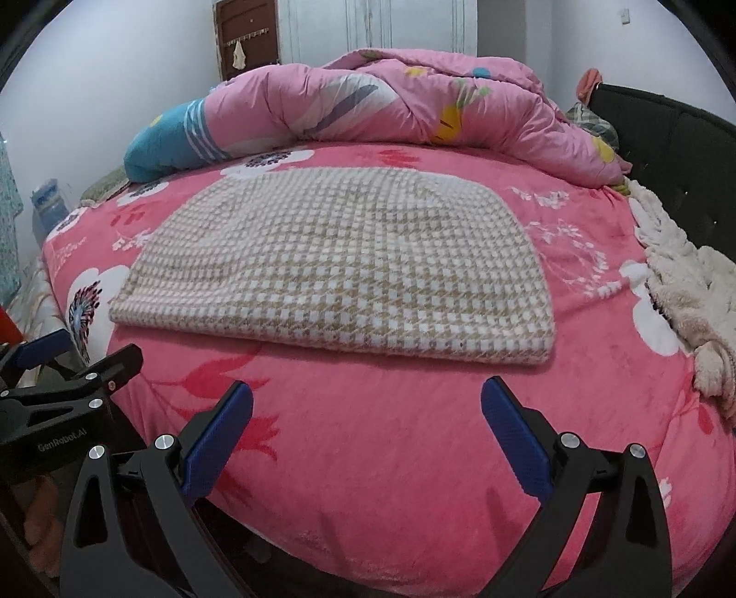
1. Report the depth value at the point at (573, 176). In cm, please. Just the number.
51.9
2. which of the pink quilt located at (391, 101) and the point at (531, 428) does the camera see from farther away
pink quilt located at (391, 101)
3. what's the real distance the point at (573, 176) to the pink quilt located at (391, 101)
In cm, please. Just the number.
50.4
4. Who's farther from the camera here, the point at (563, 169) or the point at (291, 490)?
point at (563, 169)
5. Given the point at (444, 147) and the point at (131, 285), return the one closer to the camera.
point at (131, 285)
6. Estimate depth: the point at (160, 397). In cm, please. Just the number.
19.6
